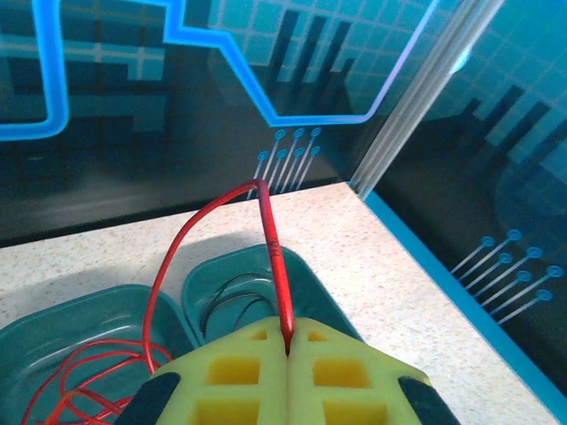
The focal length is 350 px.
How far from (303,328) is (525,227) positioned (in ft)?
1.917

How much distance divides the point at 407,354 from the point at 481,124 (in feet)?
1.247

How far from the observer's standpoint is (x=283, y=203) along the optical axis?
60.8cm

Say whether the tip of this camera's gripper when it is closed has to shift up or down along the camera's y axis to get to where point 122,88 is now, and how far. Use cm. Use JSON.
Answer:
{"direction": "up", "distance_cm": 15.8}

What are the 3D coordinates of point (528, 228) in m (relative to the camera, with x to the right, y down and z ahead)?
(0.380, 0.026, 0.529)

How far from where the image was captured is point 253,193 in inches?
23.52

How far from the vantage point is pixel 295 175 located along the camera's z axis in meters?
0.623

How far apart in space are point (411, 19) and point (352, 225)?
0.338 meters

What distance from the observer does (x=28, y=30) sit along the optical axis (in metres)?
0.271

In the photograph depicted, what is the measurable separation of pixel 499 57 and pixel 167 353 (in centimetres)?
60.9

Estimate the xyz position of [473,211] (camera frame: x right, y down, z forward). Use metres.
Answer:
(0.328, -0.001, 0.591)

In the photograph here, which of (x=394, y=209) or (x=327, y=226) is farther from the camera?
(x=394, y=209)

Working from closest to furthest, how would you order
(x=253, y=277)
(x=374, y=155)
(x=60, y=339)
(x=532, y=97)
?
1. (x=60, y=339)
2. (x=253, y=277)
3. (x=532, y=97)
4. (x=374, y=155)

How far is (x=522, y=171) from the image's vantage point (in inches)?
20.59

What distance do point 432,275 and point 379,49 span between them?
40.2 cm

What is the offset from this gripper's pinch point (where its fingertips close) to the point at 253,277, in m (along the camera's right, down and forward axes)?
(-0.041, 0.054, 0.370)

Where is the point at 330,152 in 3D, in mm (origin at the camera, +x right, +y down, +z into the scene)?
(85, -108, 632)

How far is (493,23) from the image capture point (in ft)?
1.685

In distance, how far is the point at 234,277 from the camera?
0.446 m

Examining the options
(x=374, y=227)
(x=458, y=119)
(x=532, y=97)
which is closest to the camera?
(x=532, y=97)

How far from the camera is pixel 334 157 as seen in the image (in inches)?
25.55

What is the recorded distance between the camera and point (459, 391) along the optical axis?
46.3 centimetres

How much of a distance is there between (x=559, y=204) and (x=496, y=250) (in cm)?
11.6

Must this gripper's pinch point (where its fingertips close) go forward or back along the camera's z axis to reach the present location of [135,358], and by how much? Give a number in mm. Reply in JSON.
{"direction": "forward", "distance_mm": 257}

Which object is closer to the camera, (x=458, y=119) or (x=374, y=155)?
(x=458, y=119)

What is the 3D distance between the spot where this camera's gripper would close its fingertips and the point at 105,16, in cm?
32.2

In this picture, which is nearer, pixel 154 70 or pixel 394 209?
pixel 154 70
